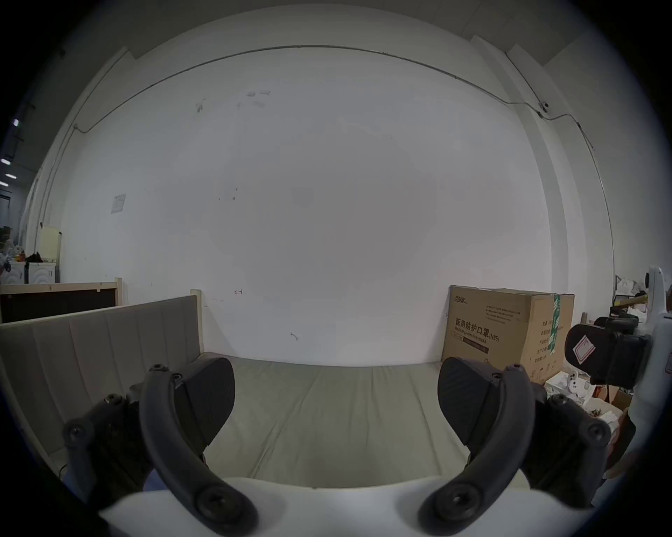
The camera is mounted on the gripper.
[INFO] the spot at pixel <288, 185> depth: 104.6 centimetres
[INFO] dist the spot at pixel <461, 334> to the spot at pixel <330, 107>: 164.6 centimetres
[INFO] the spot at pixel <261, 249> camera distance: 103.4 centimetres
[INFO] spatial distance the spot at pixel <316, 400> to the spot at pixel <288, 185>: 108.4 centimetres
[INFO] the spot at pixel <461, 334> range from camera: 94.0 centimetres
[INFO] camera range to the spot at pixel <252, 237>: 103.3 centimetres
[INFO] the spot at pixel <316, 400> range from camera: 69.0 centimetres
